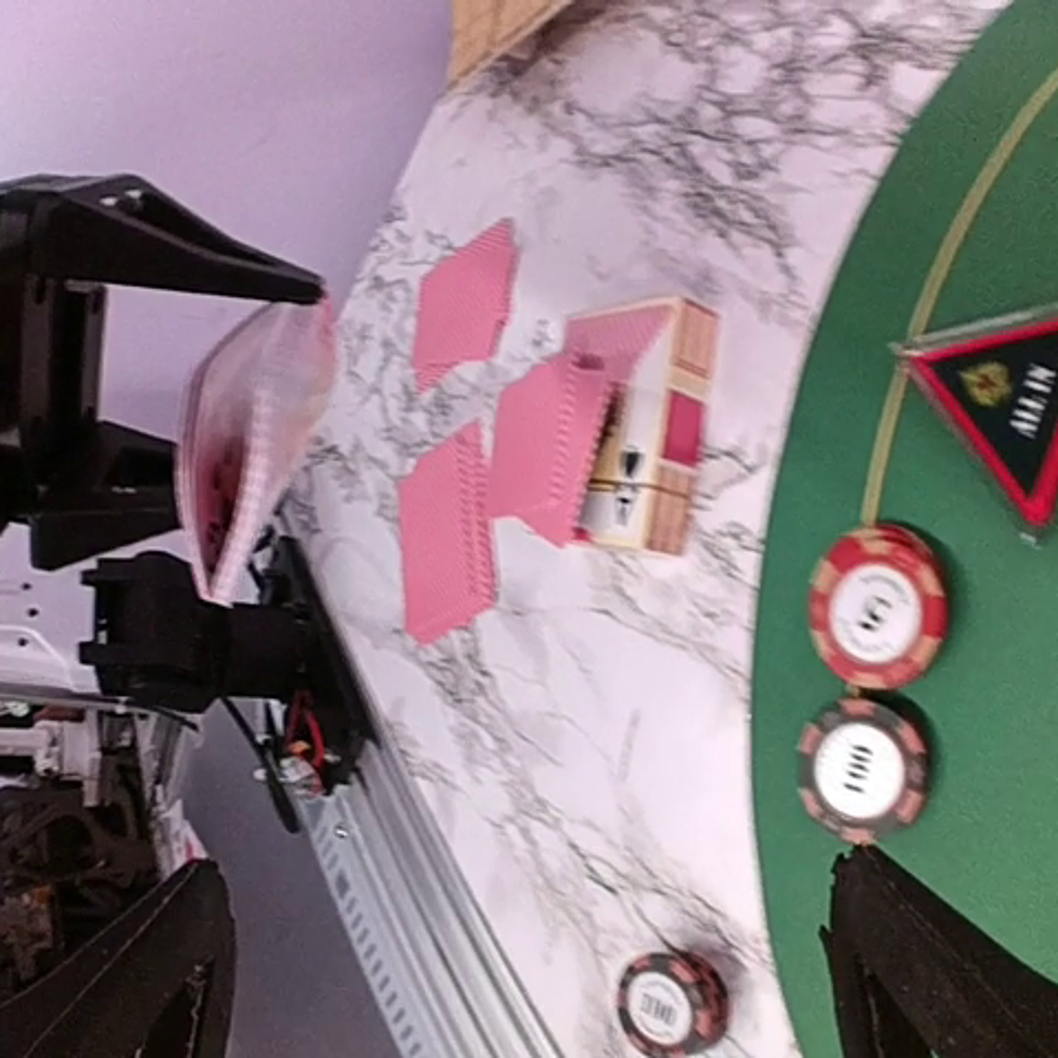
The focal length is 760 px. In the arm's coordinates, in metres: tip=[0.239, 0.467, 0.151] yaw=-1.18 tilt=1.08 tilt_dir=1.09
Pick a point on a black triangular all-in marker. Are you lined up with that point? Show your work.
Black triangular all-in marker: at (1012, 380)
Going straight down, the gripper lands at: (910, 804)
Offset right in the image ≈ 0.046 m
Offset up in the image ≈ 0.106 m
Image right, in the arm's axes = (cos(yaw), sin(yaw)) = (cos(-1.18), sin(-1.18)) = (0.381, -0.925)
Image up, in the arm's axes = (-sin(yaw), cos(yaw)) = (0.925, 0.381)
Move = offset right × image right + offset up × image up = 0.046 × (0.381, -0.925) + 0.106 × (0.925, 0.381) = (0.116, -0.002) m
New position = tip + move = (0.239, 0.467) + (0.116, -0.002) = (0.355, 0.465) m
Distance to move = √(0.116² + (-0.002)²) = 0.116 m
Lined up (within 0.02 m)? 0.116 ≥ 0.02, so no
